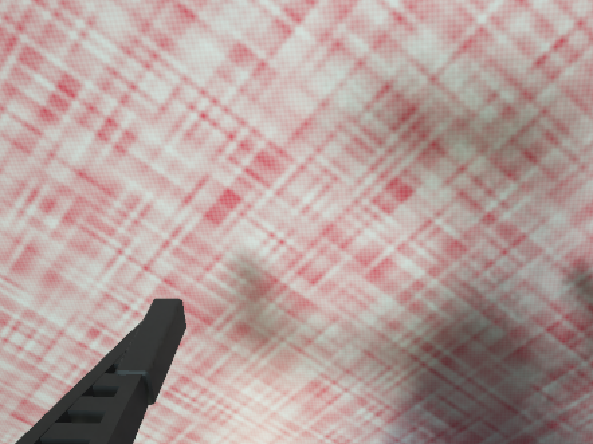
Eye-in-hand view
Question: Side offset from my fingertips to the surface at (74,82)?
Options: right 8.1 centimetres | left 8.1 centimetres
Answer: left 8.1 centimetres

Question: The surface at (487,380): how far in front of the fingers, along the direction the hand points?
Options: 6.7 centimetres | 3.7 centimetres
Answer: 3.7 centimetres

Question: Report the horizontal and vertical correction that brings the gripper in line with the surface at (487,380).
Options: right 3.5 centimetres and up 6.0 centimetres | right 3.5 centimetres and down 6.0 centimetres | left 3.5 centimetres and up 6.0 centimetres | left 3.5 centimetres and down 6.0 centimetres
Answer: right 3.5 centimetres and down 6.0 centimetres

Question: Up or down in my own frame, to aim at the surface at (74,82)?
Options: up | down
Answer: up

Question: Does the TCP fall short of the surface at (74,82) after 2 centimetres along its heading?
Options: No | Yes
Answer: Yes

